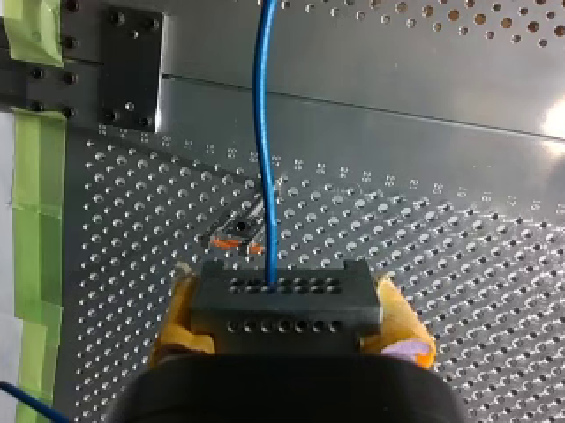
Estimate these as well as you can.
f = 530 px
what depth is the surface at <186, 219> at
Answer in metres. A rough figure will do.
0.49 m
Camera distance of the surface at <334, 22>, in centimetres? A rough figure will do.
43 cm
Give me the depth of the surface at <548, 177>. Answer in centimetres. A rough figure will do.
44 cm
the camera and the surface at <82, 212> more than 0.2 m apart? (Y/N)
Y
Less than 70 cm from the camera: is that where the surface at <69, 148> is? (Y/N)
Y
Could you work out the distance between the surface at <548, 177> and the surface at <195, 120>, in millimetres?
299 mm
